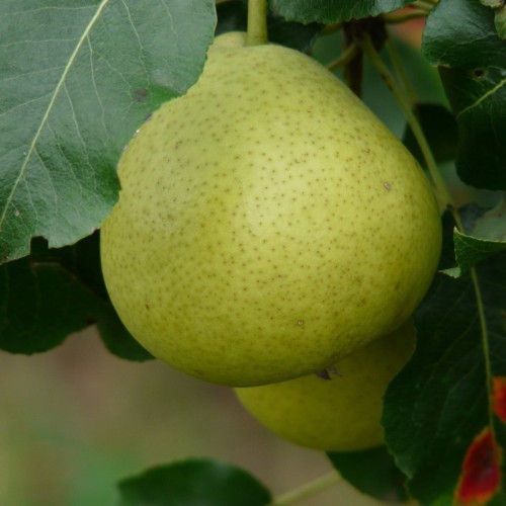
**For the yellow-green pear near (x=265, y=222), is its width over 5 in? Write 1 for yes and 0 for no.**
0

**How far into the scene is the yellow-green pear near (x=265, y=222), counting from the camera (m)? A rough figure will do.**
0.30 m

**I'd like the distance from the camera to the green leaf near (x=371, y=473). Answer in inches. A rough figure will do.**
16 in

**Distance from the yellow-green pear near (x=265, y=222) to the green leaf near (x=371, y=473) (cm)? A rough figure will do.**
13 cm

